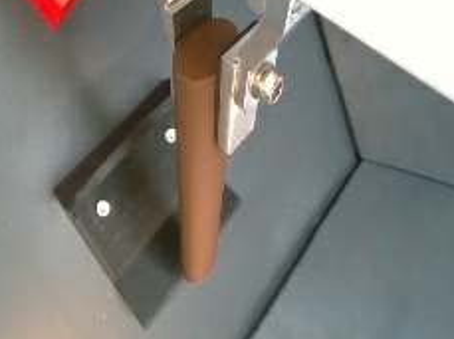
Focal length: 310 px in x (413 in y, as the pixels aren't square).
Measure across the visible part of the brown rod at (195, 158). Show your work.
Actual size ≈ 15.5 cm
Edge pixels: (186, 275), (207, 20)
Apparent size = √((207 − 186)² + (275 − 20)²) = 256 px
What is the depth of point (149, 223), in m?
0.275
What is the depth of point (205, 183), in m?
0.167
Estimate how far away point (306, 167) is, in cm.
38.6
